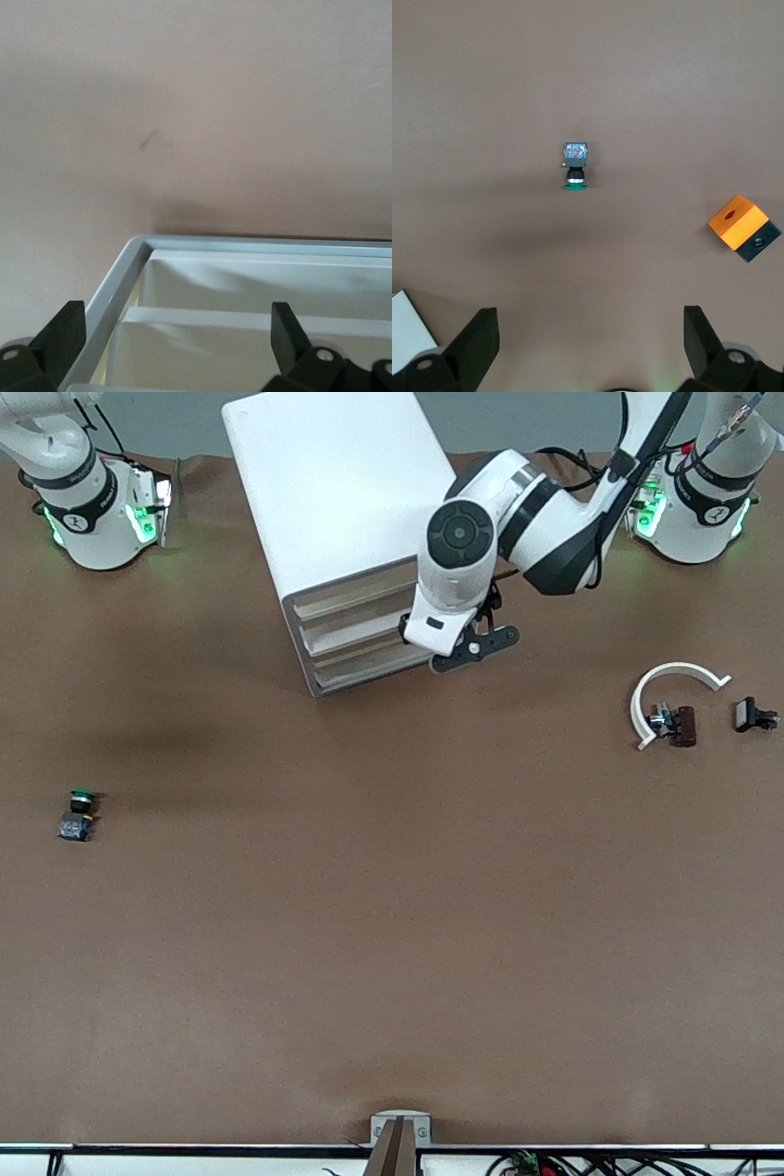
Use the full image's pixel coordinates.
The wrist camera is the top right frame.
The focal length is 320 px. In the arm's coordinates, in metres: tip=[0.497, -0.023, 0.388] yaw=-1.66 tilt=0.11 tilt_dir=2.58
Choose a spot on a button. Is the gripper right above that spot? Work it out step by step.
Button: at (576, 167)
Where the gripper would land: (615, 182)
Offset right in the picture ≈ -0.063 m
Offset up in the picture ≈ 0.030 m
Picture right, in the arm's axes = (cos(yaw), sin(yaw)) = (cos(-1.66), sin(-1.66)) = (-0.089, -0.996)
Picture up, in the arm's axes = (-sin(yaw), cos(yaw)) = (0.996, -0.089)
Move = offset right × picture right + offset up × picture up = -0.063 × (-0.089, -0.996) + 0.030 × (0.996, -0.089) = (0.035, 0.060) m
New position = tip + move = (0.497, -0.023) + (0.035, 0.060) = (0.532, 0.037) m
Length of the move = √(0.035² + 0.060²) = 0.069 m
Lined up (within 0.02 m)? 0.069 ≥ 0.02, so no
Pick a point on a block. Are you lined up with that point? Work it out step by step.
Block: at (743, 227)
Where the gripper would land: (615, 182)
Offset right in the picture ≈ 0.200 m
Offset up in the picture ≈ -0.057 m
Picture right, in the arm's axes = (cos(yaw), sin(yaw)) = (cos(-1.66), sin(-1.66)) = (-0.089, -0.996)
Picture up, in the arm's axes = (-sin(yaw), cos(yaw)) = (0.996, -0.089)
Move = offset right × picture right + offset up × picture up = 0.200 × (-0.089, -0.996) + (-0.057) × (0.996, -0.089) = (-0.075, -0.194) m
New position = tip + move = (0.497, -0.023) + (-0.075, -0.194) = (0.422, -0.217) m
Length of the move = √((-0.075)² + (-0.194)²) = 0.208 m
Lined up (within 0.02 m)? 0.208 ≥ 0.02, so no
